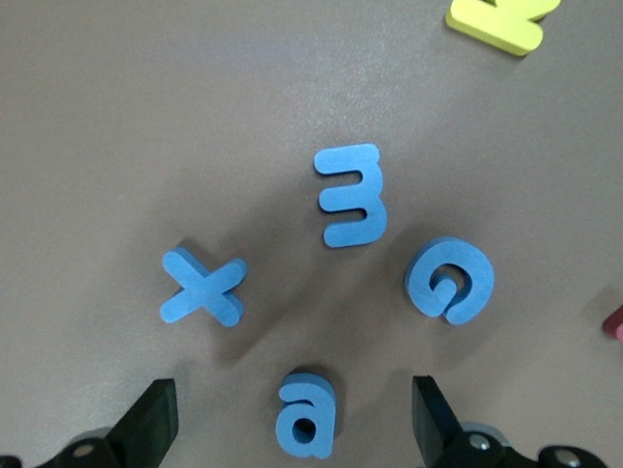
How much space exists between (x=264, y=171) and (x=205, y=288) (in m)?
0.05

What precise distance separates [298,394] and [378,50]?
135mm

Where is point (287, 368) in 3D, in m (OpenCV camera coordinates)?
(-0.010, 0.055, 0.165)

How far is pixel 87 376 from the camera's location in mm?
169

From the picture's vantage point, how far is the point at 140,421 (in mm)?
120

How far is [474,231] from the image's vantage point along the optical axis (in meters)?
0.15

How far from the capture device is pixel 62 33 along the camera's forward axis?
15.0cm

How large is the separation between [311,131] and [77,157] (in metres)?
0.09

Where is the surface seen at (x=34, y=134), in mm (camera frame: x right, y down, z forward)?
(-106, -38, 156)

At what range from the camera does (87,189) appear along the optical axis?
15.8cm

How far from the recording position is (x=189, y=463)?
0.567 ft

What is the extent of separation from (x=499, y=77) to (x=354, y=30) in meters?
0.06

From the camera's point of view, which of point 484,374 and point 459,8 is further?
point 484,374

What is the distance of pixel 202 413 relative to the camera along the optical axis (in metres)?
0.17

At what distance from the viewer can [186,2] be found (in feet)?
0.48

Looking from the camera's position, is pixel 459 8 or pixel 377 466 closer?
pixel 459 8

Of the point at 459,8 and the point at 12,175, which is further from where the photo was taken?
the point at 12,175

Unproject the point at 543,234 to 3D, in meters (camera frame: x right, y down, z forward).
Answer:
(0.089, 0.000, 0.151)

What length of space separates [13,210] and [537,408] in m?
0.23

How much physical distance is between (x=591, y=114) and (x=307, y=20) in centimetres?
11.0

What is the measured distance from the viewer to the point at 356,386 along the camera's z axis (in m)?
0.16
